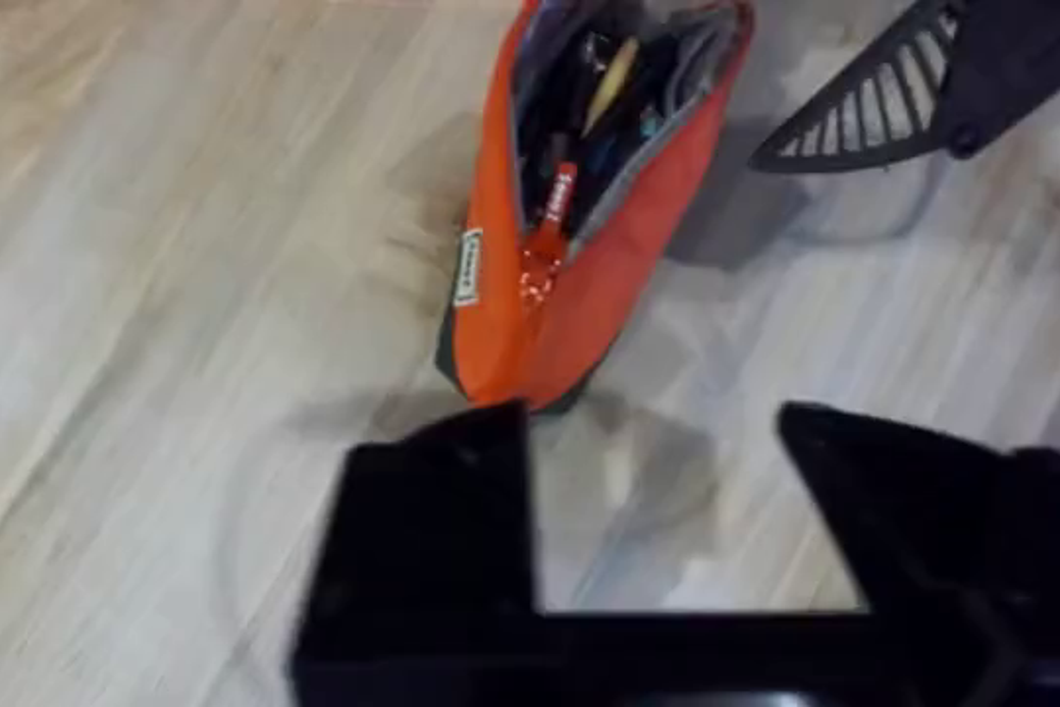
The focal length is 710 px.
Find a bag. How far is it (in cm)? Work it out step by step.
Position in the image: (582, 217)
Opposite edges: (477, 162), (678, 222)
Apparent size = √((678 - 477)² + (222 - 162)²) = 210 px
Physical size ≈ 9.7 cm
Distance from the camera = focal length × physical size / apparent size = 710 × 9.7 / 210 = 32.8 cm
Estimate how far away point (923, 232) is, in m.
0.402
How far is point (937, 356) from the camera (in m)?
0.394
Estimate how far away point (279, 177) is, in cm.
39.1
